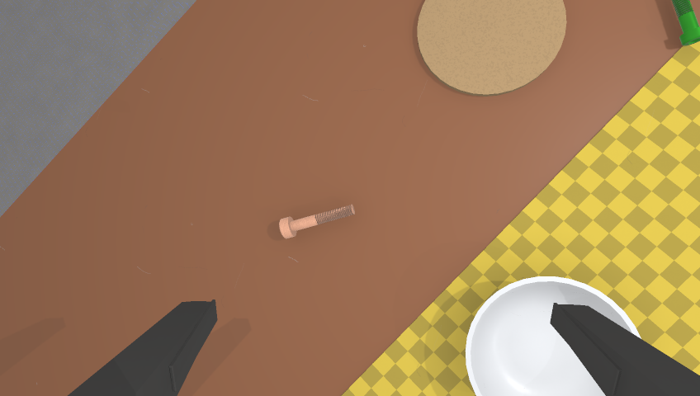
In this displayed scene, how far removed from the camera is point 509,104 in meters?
0.258

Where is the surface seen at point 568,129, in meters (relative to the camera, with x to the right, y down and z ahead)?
(0.147, -0.046, 0.249)

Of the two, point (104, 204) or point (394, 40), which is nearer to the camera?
point (394, 40)

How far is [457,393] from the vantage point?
0.815 ft

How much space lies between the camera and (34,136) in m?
1.158

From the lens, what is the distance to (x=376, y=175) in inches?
10.71

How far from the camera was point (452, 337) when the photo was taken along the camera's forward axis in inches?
9.91

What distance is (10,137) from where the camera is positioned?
1.177 metres

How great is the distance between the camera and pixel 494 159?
25.7 centimetres

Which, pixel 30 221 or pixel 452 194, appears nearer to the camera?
pixel 452 194

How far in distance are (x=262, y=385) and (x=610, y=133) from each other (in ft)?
0.983

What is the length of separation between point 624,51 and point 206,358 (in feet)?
1.211

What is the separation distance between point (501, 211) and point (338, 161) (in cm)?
12.1

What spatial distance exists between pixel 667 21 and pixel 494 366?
0.826ft

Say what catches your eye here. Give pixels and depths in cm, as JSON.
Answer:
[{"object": "bolt", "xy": [312, 220], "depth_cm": 26.7}, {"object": "bowl", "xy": [528, 341], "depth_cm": 23.9}, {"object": "coaster", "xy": [489, 42], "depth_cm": 26.0}]

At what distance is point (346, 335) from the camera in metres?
0.267

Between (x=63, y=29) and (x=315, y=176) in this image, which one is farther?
(x=63, y=29)

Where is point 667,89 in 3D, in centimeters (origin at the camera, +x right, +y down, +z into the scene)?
(20.4, -7.0, 23.9)
